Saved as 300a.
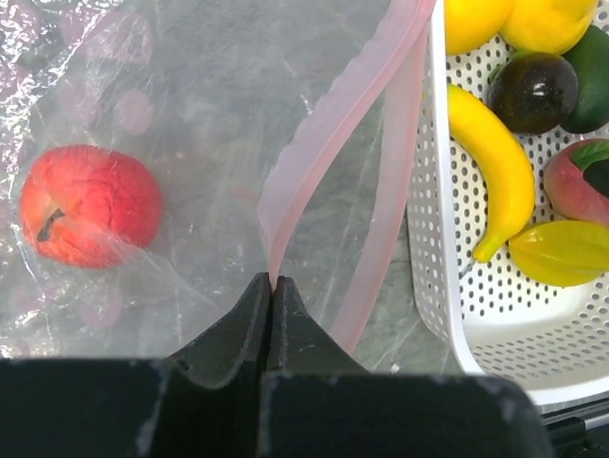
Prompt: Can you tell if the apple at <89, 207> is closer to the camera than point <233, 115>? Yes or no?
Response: yes

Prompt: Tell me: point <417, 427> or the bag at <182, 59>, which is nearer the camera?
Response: Point <417, 427> is closest.

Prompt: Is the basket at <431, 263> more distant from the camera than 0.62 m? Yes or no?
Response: no

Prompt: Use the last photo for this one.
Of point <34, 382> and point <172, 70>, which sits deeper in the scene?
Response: Point <172, 70> lies farther out.

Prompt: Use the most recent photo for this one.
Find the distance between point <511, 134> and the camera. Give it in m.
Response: Depth: 0.361 m.

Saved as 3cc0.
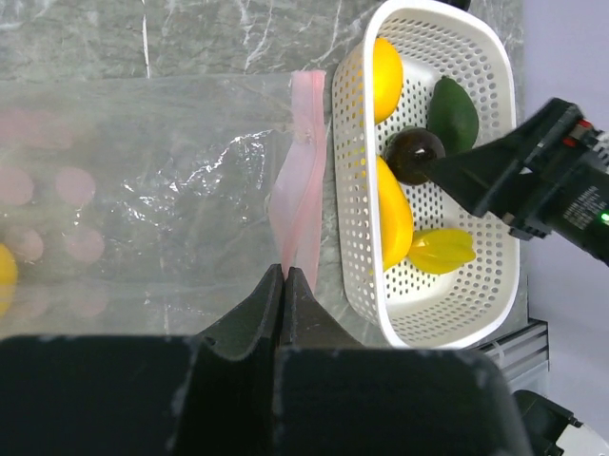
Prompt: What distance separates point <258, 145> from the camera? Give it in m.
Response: That's 0.364 m.

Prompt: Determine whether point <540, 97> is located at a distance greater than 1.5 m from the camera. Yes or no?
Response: no

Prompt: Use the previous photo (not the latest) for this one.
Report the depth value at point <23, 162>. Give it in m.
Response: I'd say 0.284 m.

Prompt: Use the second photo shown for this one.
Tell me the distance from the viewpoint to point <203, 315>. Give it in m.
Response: It's roughly 0.340 m from the lens.

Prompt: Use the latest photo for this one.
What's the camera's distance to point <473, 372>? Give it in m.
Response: It's roughly 0.032 m from the lens.

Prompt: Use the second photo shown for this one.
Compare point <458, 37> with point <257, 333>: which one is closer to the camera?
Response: Should be point <257, 333>.

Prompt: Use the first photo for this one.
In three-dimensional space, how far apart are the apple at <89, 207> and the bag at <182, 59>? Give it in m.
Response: Around 0.138 m.

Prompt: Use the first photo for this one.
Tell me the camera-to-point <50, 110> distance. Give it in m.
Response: About 0.288 m.

